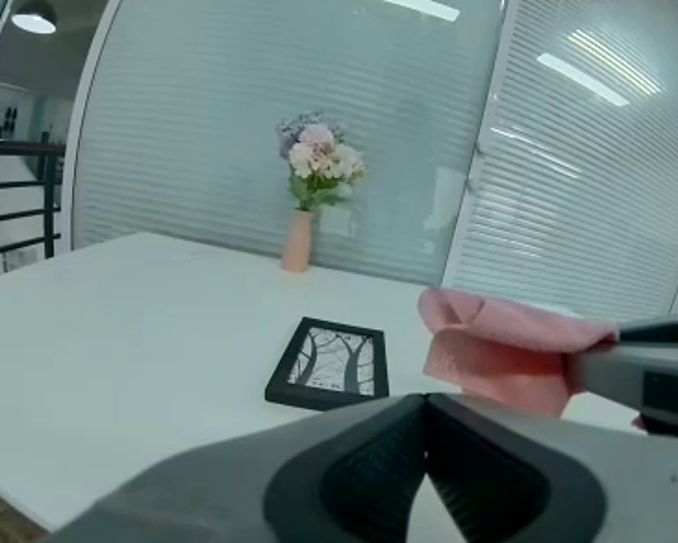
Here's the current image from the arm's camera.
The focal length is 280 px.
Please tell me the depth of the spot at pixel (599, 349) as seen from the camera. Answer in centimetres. 10.3 centimetres.
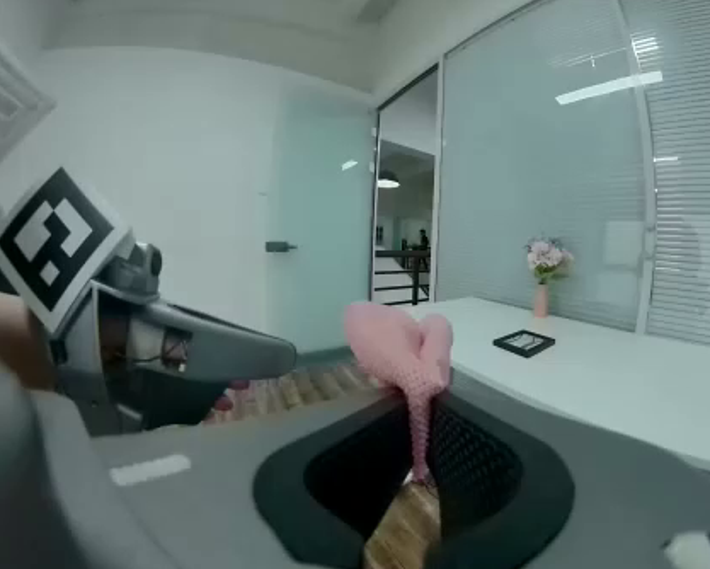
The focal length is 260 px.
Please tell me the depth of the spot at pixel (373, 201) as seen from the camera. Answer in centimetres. 230.3 centimetres.
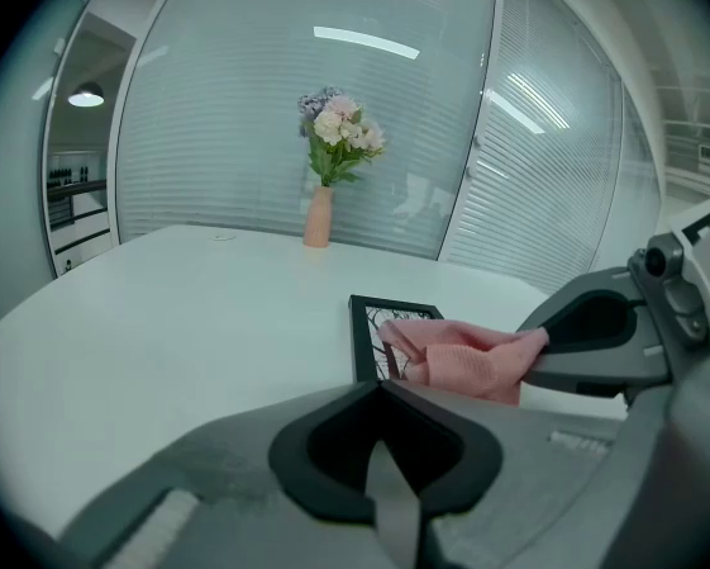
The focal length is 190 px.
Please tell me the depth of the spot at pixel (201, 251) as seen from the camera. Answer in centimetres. 27.8 centimetres.
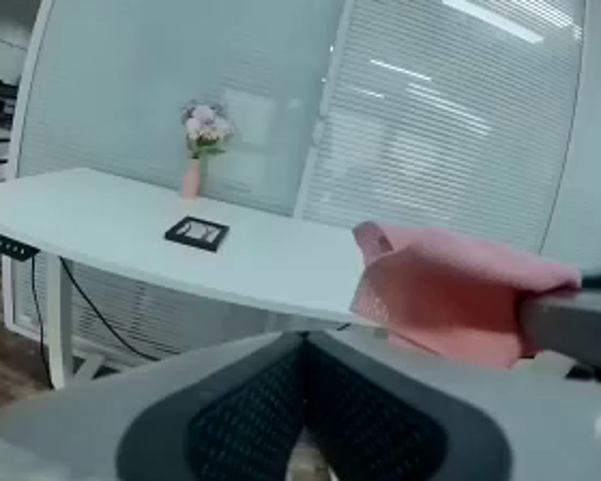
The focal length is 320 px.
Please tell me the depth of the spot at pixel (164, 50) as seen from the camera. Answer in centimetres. 91.8 centimetres.
